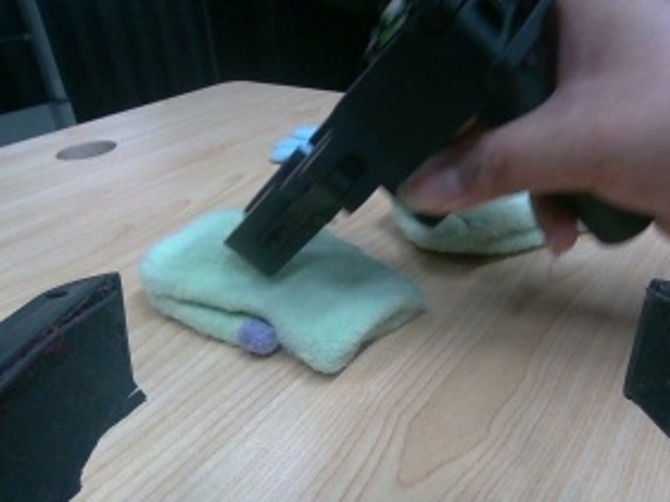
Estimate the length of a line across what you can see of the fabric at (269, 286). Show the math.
Physical size ≈ 11.3 cm
Opposite edges: (149, 253), (403, 323)
Apparent size = √((403 − 149)² + (323 − 253)²) = 263 px
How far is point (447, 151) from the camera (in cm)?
16.7
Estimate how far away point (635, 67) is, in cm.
14.4
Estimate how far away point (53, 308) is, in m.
0.08
